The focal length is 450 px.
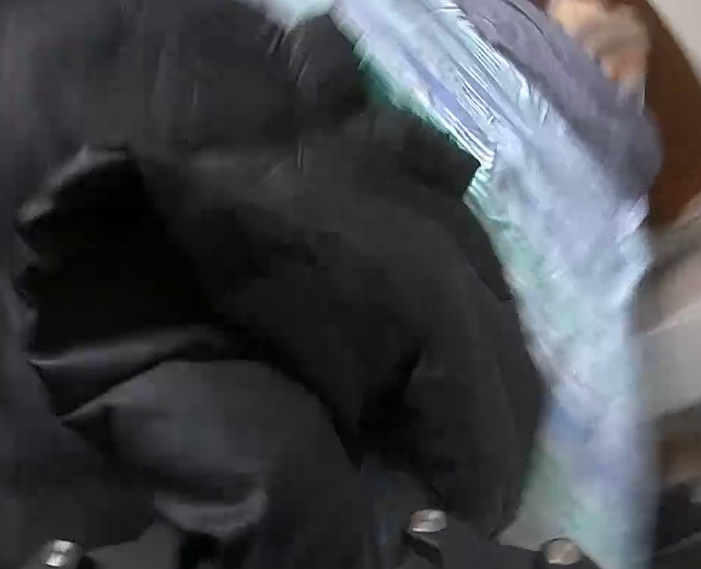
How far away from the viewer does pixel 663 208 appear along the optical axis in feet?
4.654

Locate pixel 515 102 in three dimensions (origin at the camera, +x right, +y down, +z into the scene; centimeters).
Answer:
(29.9, -32.7, 71.9)

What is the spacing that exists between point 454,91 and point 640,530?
543 mm

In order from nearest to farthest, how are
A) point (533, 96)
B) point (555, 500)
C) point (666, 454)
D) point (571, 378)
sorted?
1. point (555, 500)
2. point (571, 378)
3. point (533, 96)
4. point (666, 454)

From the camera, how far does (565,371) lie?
0.351 metres

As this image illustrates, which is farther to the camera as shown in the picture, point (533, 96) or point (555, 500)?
point (533, 96)

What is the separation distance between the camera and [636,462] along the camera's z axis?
15.53 inches

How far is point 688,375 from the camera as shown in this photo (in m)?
1.364

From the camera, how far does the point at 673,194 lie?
137.9 centimetres

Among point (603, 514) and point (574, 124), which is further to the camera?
point (574, 124)

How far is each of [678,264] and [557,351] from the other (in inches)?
69.35

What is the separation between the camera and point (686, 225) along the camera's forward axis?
1409mm

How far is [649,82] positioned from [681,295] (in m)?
0.816

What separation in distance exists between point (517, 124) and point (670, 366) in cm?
135.2

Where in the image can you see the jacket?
[245, 263]

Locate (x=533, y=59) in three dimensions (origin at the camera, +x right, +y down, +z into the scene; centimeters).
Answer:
(54.5, -65.8, 111.3)

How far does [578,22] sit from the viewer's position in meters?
1.190

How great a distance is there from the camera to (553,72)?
3.663 feet
